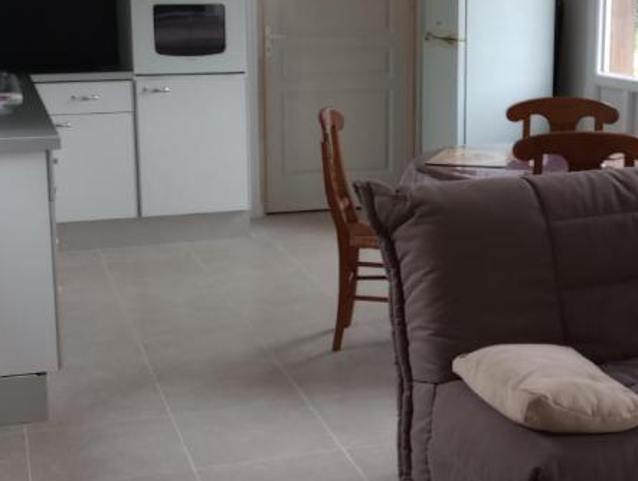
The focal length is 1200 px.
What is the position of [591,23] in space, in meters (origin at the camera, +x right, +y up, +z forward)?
(1.45, 1.16, 6.33)

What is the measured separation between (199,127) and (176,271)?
0.91 metres

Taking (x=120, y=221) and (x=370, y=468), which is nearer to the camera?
(x=370, y=468)

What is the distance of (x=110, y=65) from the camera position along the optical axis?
662 cm

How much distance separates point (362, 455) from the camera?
3.61m

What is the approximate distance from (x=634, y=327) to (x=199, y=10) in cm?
385

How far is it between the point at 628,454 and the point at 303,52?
15.8 feet

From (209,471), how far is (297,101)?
3866 mm

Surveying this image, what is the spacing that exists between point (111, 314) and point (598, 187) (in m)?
2.67

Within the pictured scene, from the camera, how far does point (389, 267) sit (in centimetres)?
308

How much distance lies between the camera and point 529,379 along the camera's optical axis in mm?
2650

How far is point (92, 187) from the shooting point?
6317 mm

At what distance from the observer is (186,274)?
5881 millimetres

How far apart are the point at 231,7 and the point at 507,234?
3.72 metres

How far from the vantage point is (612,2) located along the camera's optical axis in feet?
20.2

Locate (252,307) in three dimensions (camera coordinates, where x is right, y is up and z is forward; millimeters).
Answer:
(-285, -290, 5248)

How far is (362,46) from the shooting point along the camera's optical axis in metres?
7.13

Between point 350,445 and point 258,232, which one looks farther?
point 258,232

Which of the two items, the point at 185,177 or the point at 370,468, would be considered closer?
the point at 370,468

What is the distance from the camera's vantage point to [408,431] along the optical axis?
318 cm

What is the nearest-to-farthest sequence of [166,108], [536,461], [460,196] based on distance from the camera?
1. [536,461]
2. [460,196]
3. [166,108]

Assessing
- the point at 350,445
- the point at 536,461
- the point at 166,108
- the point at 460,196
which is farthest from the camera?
the point at 166,108

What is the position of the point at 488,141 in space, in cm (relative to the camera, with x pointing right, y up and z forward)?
(93, 54, 650)
